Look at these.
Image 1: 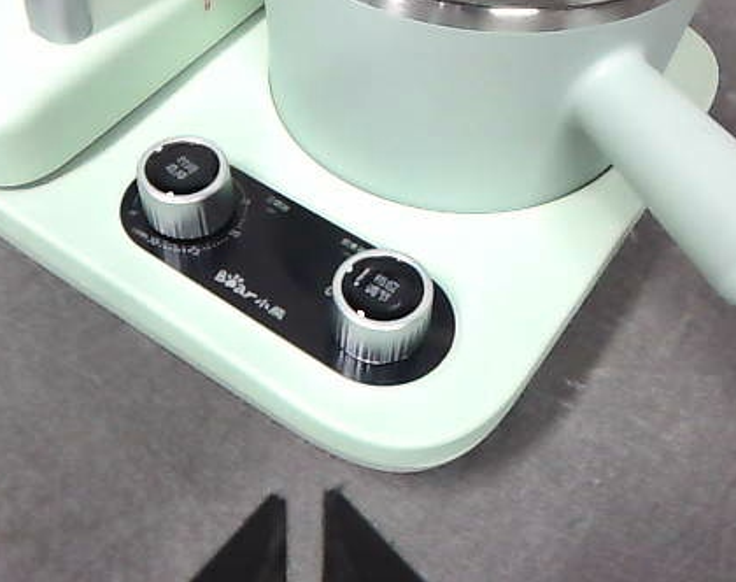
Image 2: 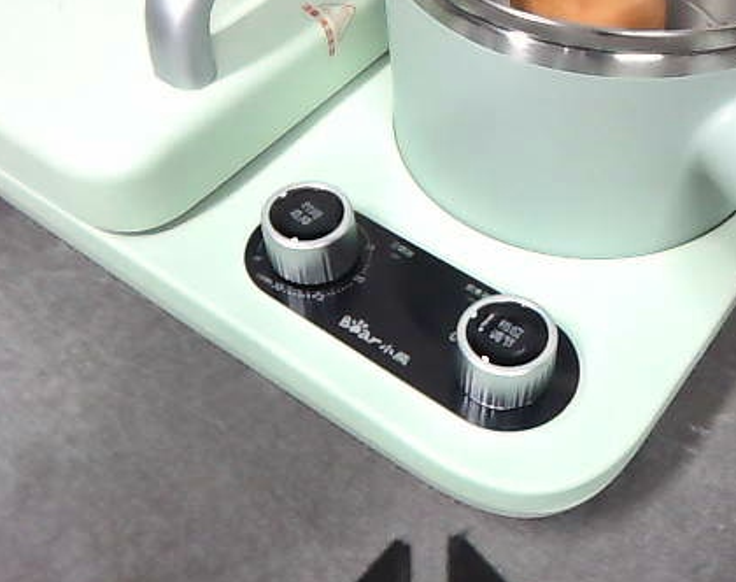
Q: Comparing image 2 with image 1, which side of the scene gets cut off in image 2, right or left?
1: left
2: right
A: 2
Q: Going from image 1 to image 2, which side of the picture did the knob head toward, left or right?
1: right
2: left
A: 1
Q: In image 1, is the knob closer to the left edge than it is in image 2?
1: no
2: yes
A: 2
